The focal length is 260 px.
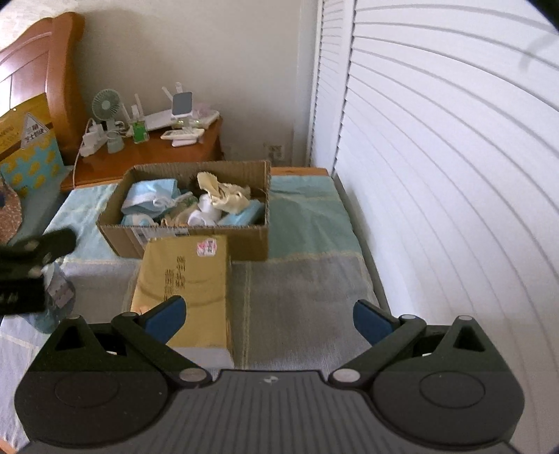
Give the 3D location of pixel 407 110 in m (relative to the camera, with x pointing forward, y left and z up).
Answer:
(0.225, -0.147, 0.138)

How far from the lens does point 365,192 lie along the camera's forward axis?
14.41 inches

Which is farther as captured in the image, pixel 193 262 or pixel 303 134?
pixel 303 134

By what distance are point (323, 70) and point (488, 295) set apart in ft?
2.53

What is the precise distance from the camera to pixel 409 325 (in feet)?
0.26

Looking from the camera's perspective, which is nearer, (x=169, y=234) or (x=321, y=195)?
(x=169, y=234)

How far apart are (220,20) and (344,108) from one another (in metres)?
0.62

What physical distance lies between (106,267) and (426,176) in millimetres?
416

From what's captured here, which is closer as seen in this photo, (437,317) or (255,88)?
(437,317)

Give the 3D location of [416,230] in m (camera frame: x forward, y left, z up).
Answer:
(0.236, -0.149, 0.010)

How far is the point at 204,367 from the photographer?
228 millimetres

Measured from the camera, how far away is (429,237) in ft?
0.70

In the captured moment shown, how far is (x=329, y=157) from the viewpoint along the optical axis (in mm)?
543

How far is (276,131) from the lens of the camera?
0.97m

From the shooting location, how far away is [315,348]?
0.25m

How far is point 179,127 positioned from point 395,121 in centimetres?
74.2

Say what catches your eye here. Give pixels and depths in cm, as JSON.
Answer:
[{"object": "cardboard box", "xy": [196, 240], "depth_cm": 27.3}, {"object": "blue bedspread", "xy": [307, 217], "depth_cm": 38.5}, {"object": "louvred doors", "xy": [436, 139], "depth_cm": 18.6}]

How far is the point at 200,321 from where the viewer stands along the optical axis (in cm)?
21.0
